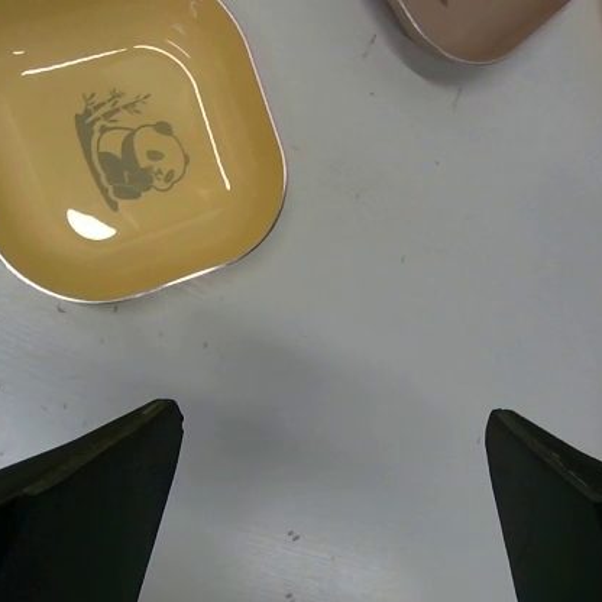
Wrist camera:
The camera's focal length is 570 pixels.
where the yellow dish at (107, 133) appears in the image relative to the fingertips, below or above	Above
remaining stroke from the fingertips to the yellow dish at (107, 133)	0.18 m
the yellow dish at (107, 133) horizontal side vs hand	Left
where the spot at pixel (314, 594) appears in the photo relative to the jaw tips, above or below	Below
